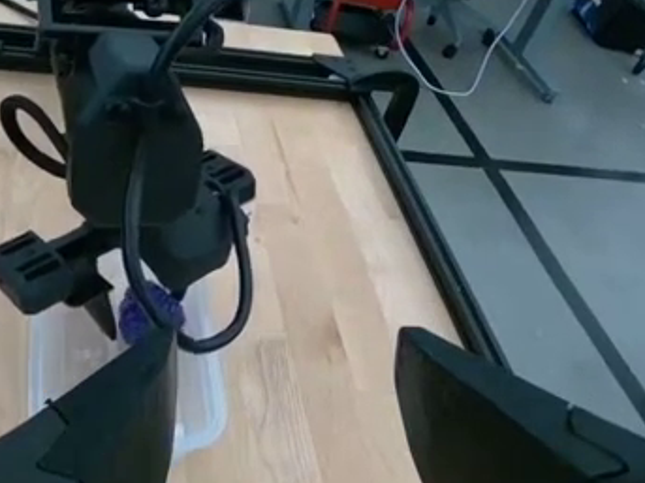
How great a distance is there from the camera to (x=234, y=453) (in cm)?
41.6

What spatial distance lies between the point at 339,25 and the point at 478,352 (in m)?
2.541

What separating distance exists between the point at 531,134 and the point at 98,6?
2.710 m

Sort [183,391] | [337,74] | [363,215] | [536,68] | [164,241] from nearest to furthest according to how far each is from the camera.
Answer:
[164,241] < [183,391] < [363,215] < [337,74] < [536,68]

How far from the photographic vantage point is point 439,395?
9.1cm

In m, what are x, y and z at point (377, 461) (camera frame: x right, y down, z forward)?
(0.037, 0.159, 0.448)

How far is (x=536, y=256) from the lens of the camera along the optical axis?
2.144 metres

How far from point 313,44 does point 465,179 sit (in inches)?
61.45

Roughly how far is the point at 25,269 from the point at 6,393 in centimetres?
12.4

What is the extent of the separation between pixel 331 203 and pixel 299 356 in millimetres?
203

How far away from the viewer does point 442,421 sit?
0.296 ft

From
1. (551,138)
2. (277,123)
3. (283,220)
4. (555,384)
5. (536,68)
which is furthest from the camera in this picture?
(536,68)

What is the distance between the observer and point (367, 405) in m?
0.481

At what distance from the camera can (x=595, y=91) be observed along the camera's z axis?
10.832ft

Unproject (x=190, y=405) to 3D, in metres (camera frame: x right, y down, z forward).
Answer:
(-0.096, 0.119, 0.432)

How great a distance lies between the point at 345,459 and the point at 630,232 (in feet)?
7.478

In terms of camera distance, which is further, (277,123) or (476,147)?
(476,147)

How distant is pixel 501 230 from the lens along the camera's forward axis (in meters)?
2.191

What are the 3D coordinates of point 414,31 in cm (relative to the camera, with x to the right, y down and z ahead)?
(45.3, -107.4, 323.7)

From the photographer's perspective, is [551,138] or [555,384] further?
[551,138]

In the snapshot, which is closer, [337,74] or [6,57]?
[6,57]

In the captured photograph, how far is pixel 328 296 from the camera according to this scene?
0.550 meters

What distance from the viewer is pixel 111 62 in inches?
9.63
